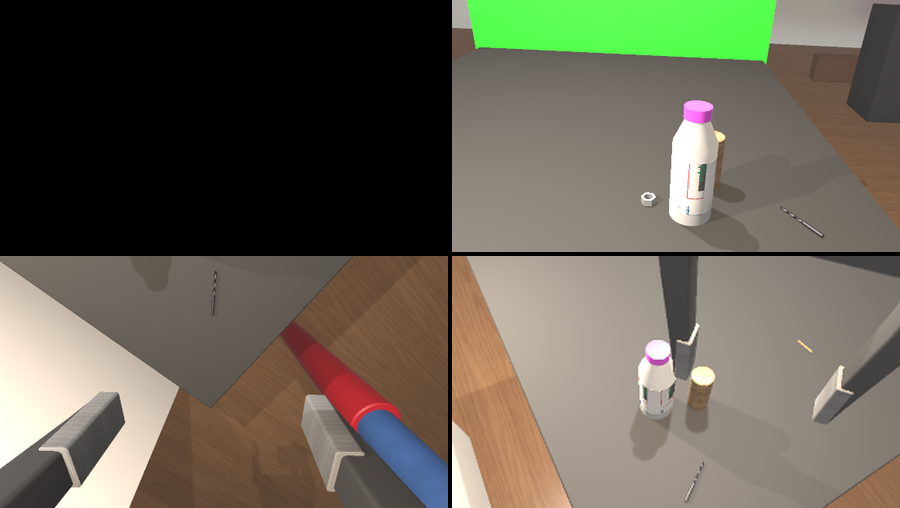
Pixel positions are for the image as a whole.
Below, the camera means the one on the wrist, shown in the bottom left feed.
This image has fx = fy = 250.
Input: what is the distance from camera to the spot at (37, 302) minus the distance to the spot at (221, 381)
Answer in meters.
Output: 0.411 m
Input: what is the distance from camera to the spot at (276, 473) minus the distance to the spot at (87, 502)
Answer in meters.
Output: 1.065 m
Input: what is the distance from camera to the spot at (212, 505) minus the distance to the spot at (163, 283)
Answer in meters.
Output: 1.316 m
Input: Range to the spot at (72, 360), in meters?
Output: 0.737 m
Input: How far does the spot at (87, 502) sit from the spot at (221, 381), in meters?
Output: 0.346 m
Input: Estimate the real-world distance between the spot at (37, 302) and the spot at (72, 360). Answer in meters.
Output: 0.269 m
Input: The spot at (163, 283) from the spot at (276, 473), distance, in meters?
Output: 1.445 m
